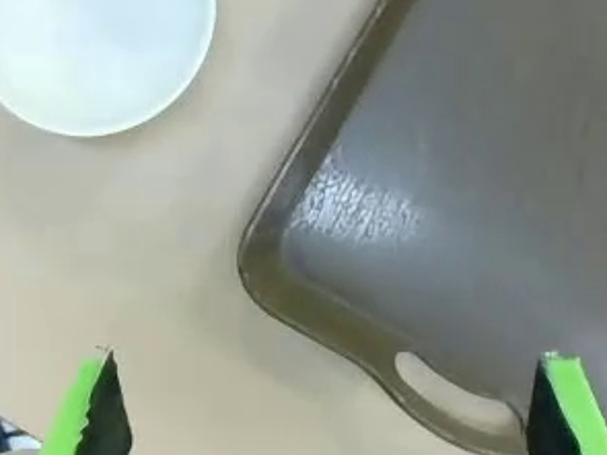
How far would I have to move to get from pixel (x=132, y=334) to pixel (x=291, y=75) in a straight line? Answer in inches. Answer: 6.1 inches
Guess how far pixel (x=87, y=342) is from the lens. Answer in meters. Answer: 0.371 meters
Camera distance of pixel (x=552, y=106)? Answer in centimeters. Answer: 38.7 centimeters
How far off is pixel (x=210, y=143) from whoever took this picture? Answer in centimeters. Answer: 37.0 centimeters
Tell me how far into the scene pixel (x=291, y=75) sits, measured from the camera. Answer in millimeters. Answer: 372 millimeters
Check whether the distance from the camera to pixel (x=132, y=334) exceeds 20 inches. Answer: no
